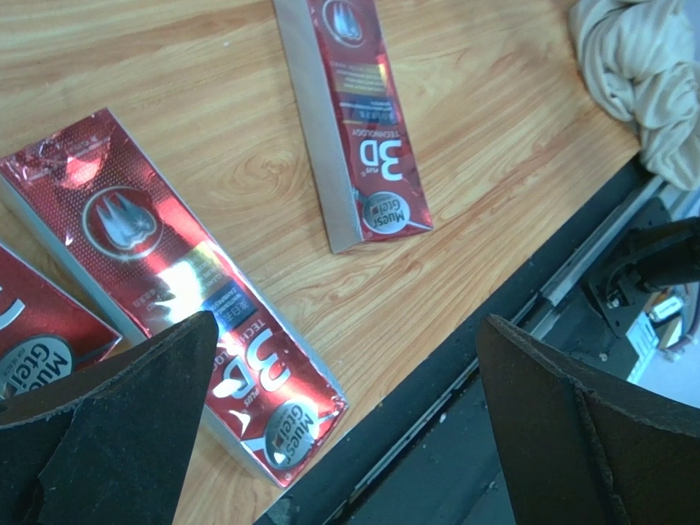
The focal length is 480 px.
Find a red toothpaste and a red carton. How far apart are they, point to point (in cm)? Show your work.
Red toothpaste: pixel (97, 203), depth ≈ 21.1 cm
Red carton: pixel (375, 208), depth ≈ 29.1 cm
Difference in the image plane ≈ 13.0 cm
Depth difference = 29.1 - 21.1 = 8.0 cm
Distance = √(difference in the image plane² + depth difference²) = √(13.0² + 8.0²) = 15.3 cm
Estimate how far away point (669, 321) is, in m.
0.503
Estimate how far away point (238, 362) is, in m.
0.232
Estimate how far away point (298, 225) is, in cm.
30.5
